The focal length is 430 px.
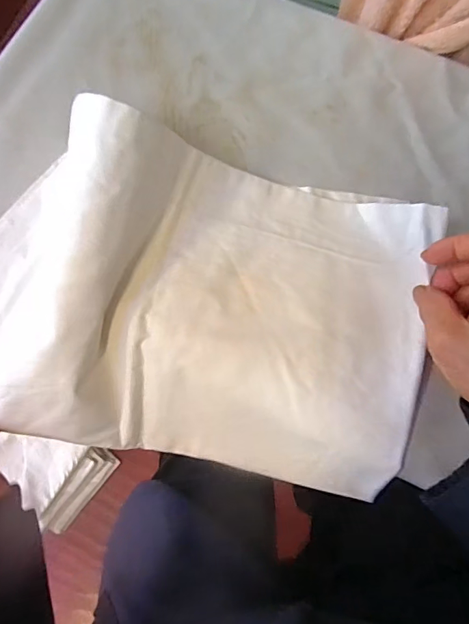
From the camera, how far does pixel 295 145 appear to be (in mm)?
392

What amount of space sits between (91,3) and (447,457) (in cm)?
51.4

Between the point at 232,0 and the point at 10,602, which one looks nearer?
the point at 10,602

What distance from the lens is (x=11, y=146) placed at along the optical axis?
371 millimetres

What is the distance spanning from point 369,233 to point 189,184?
14.8cm

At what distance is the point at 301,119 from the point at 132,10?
20.3 cm

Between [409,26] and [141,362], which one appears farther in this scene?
[409,26]

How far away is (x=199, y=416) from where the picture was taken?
35.4 cm

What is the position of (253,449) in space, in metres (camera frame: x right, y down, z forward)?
(0.015, 0.115, 0.361)

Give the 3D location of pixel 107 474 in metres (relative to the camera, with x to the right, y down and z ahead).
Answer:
(-0.289, 0.368, 0.949)

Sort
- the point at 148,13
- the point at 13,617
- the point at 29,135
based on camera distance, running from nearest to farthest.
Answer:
the point at 13,617
the point at 29,135
the point at 148,13

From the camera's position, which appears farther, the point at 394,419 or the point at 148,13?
the point at 148,13

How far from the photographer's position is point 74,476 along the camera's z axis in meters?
0.900

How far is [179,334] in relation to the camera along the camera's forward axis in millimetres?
328

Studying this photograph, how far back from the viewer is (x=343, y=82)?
41.9 cm

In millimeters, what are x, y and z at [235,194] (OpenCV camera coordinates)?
(-1, -96, 359)

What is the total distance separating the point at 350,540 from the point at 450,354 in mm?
374

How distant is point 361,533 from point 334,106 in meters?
0.490

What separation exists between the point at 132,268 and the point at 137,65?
0.696 feet

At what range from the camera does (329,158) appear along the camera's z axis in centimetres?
39.5

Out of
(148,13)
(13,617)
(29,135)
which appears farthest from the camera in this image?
(148,13)

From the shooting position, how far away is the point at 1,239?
13.31 inches

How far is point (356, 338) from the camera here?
338mm
